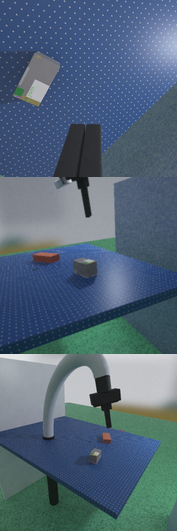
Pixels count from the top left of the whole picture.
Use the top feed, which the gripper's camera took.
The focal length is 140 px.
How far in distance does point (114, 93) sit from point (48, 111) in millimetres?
158

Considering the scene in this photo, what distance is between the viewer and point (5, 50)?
0.903 feet

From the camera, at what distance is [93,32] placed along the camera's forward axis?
292 mm

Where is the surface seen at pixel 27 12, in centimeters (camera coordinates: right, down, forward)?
(-10.6, -13.4, 26.3)

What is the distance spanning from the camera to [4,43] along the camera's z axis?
0.891 ft

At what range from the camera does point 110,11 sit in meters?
0.28

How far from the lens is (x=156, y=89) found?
0.36m

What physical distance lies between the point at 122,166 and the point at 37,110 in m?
0.49

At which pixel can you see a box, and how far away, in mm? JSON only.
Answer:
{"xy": [37, 78], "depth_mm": 252}

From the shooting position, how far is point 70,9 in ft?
0.89

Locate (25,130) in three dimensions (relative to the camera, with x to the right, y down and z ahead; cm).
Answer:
(-13.9, 9.2, 33.1)

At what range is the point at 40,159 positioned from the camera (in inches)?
14.25

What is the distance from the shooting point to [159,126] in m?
0.61
